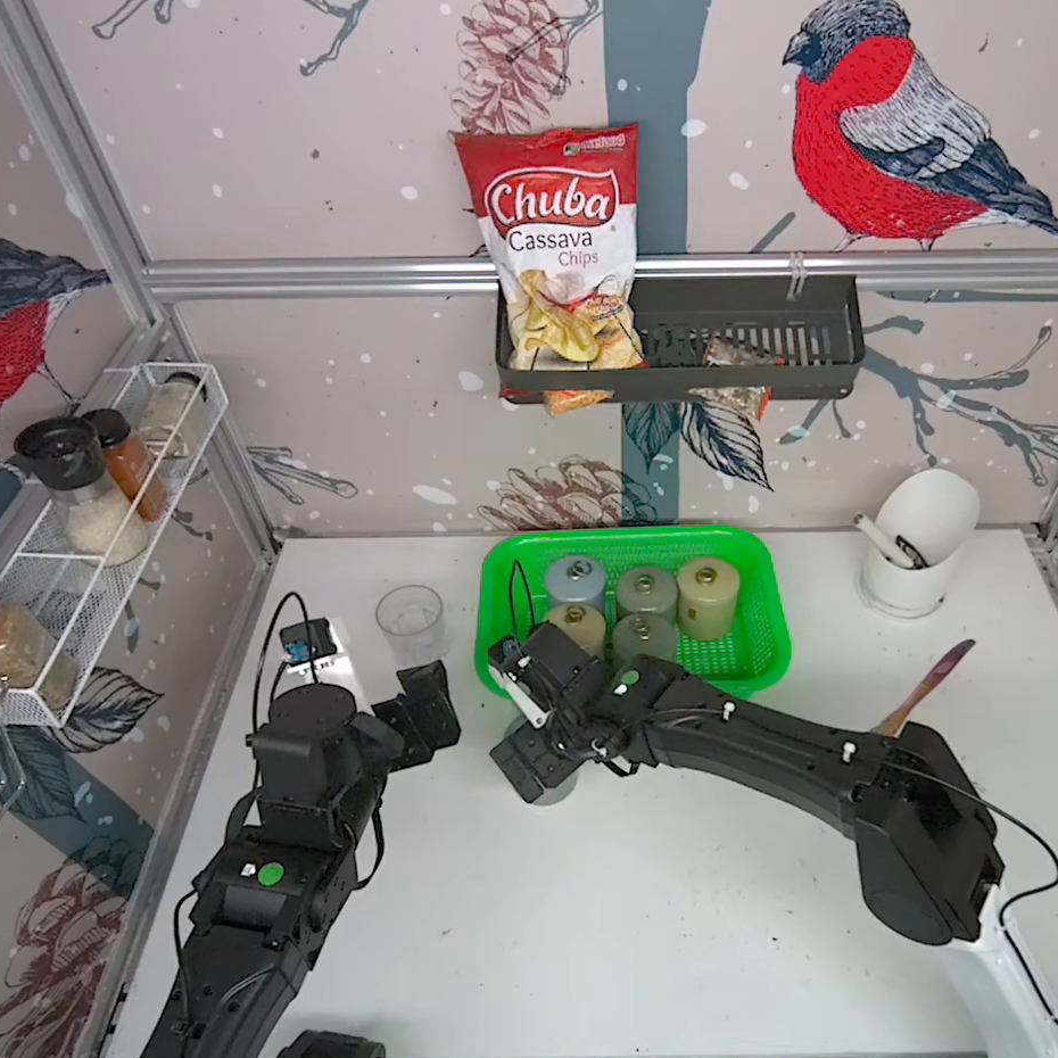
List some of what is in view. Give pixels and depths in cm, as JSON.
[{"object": "silver lid grain jar", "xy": [3, 645], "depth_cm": 61.1}, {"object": "black lid spice jar", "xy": [66, 455], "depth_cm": 68.7}, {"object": "orange spice bottle", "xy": [126, 460], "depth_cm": 76.3}, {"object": "white utensil handle", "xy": [891, 550], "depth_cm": 106.1}, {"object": "pale spice jar", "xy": [167, 405], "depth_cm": 87.5}, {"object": "white wire spice rack", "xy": [21, 645], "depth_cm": 62.3}]
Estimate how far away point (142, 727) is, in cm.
96.7
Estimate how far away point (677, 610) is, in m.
1.079
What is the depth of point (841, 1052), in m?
0.791
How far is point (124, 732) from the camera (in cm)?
94.1
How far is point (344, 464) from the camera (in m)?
1.179
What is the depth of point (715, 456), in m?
1.199
